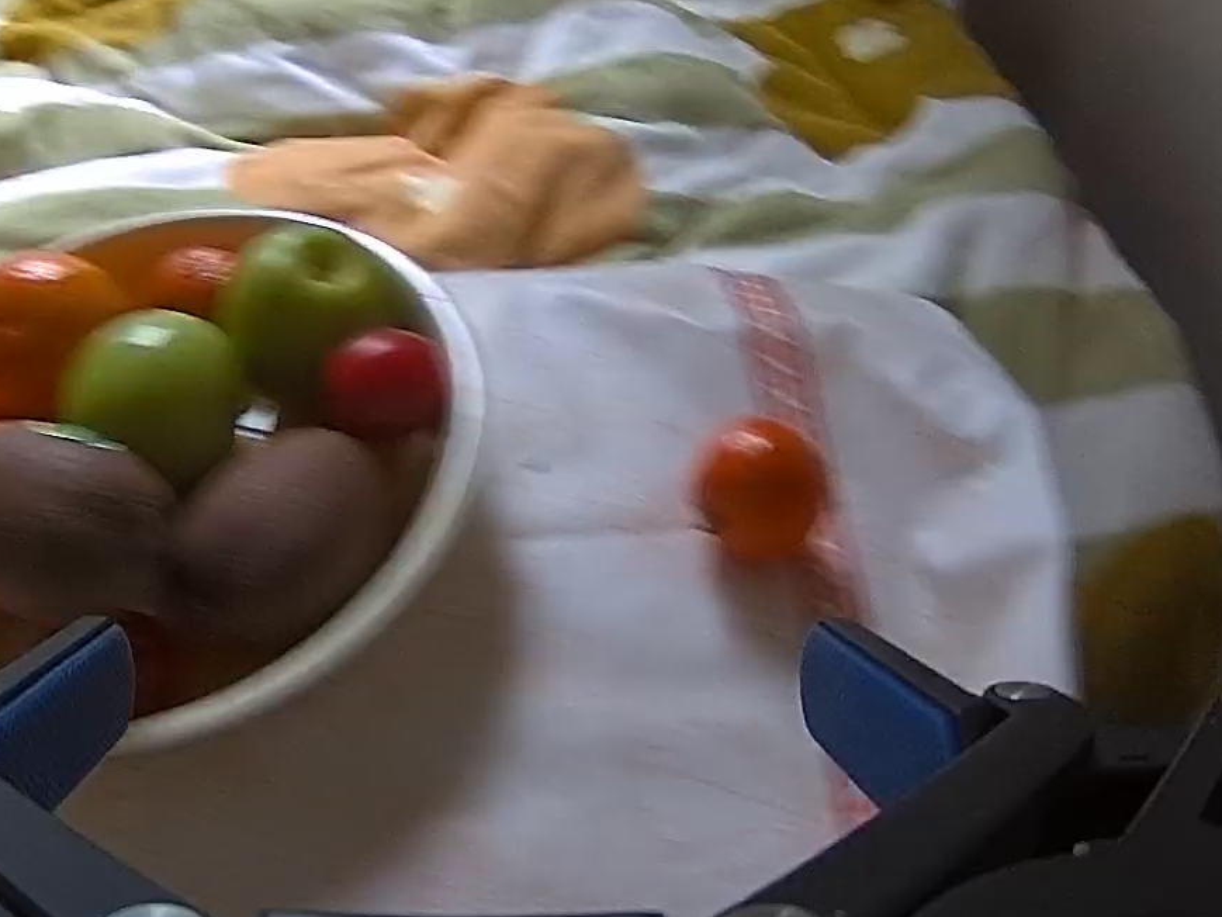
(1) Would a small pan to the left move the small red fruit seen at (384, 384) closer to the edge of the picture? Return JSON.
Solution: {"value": "no"}
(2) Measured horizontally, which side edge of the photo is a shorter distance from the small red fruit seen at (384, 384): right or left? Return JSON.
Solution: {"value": "left"}
